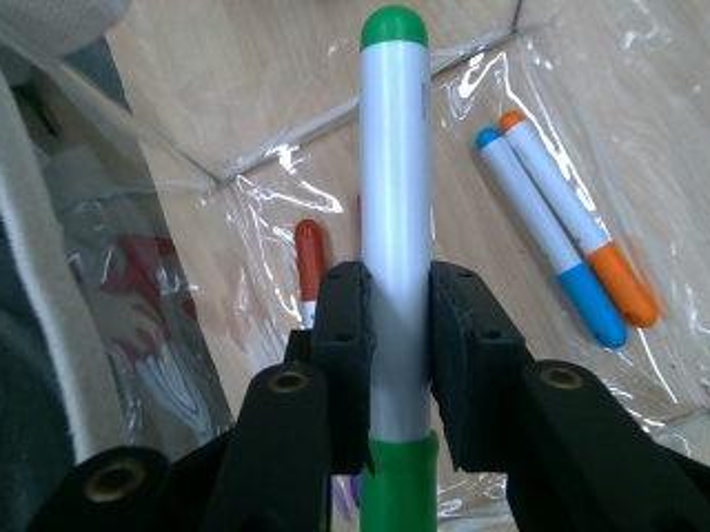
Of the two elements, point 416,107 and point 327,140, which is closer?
point 416,107

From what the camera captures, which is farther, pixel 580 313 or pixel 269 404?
pixel 580 313

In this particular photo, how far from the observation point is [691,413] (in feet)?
0.813

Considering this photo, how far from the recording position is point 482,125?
27.8cm

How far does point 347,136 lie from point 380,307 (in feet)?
0.673

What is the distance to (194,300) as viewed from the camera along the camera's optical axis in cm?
29.7

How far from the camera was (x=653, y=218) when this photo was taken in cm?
26.0

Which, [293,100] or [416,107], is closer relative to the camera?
[416,107]

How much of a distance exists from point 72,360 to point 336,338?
0.044m

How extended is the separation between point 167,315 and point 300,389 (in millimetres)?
262

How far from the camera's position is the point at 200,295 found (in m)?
0.292

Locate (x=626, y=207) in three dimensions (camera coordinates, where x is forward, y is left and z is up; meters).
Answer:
(0.263, -0.149, 0.032)

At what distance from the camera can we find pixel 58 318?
7.9cm

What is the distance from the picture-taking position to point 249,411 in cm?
6.2

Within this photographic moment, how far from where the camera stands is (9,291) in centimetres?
29.1

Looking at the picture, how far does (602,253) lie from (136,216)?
0.909 ft

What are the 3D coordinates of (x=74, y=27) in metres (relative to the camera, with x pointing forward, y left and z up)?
(0.138, 0.081, 0.069)

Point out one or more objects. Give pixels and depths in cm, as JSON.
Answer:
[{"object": "blue marker", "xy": [551, 236], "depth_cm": 25.3}, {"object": "orange marker", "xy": [586, 222], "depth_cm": 25.1}, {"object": "green marker", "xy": [396, 200], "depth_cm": 9.9}]
